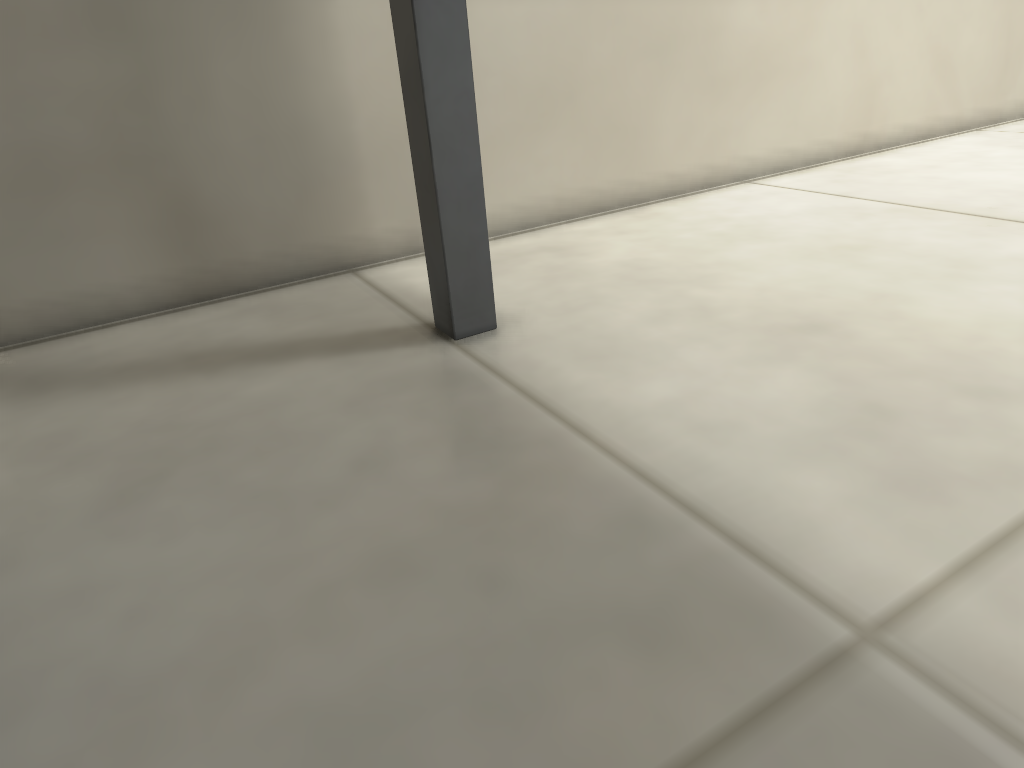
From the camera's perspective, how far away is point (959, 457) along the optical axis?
339 mm

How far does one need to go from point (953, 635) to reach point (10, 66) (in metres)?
0.734

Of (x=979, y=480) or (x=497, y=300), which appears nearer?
(x=979, y=480)

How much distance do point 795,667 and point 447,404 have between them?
0.856ft

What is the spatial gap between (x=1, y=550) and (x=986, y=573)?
0.458m

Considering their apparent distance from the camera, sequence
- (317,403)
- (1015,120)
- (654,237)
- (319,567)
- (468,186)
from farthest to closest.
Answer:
(1015,120) → (654,237) → (468,186) → (317,403) → (319,567)

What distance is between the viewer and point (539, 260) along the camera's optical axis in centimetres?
71.1

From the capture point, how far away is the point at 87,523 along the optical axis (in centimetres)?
34.7

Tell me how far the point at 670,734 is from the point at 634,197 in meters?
0.796

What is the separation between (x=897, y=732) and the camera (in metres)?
0.211

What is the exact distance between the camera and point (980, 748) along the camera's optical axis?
0.672ft

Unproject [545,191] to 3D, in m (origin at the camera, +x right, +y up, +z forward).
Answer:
(0.043, 0.245, 0.833)

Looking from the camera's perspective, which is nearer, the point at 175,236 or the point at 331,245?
the point at 175,236

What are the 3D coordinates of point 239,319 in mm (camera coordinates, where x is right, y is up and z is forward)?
(-256, 61, 616)

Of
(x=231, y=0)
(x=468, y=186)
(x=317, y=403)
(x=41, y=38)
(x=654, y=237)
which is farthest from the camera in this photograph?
(x=654, y=237)

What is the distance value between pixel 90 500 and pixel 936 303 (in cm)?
60.8

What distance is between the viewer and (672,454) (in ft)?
1.187

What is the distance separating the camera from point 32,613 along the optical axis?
290mm

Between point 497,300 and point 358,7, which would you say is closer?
point 497,300

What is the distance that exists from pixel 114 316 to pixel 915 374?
68.4 cm

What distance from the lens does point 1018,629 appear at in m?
0.243

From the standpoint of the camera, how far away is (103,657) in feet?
0.869

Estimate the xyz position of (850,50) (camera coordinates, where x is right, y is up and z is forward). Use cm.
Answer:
(52.8, 52.0, 102.1)
